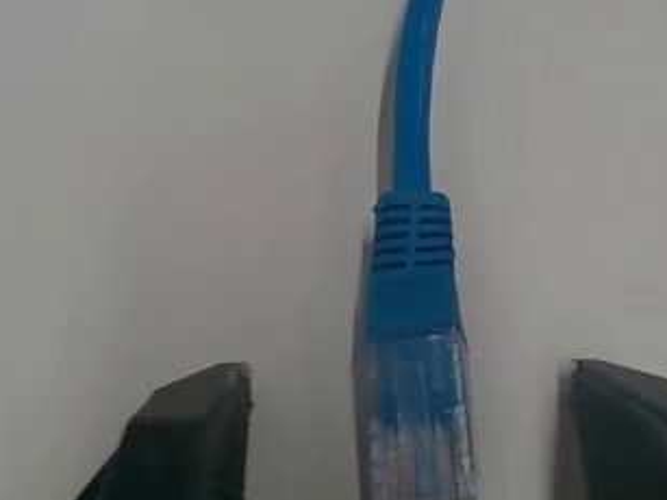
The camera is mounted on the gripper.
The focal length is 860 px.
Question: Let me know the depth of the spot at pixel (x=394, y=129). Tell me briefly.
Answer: Its depth is about 0.122 m.

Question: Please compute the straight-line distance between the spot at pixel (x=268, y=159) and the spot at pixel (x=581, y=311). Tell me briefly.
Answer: approx 0.051 m

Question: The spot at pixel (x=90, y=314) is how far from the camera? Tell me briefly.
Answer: 0.117 m from the camera.

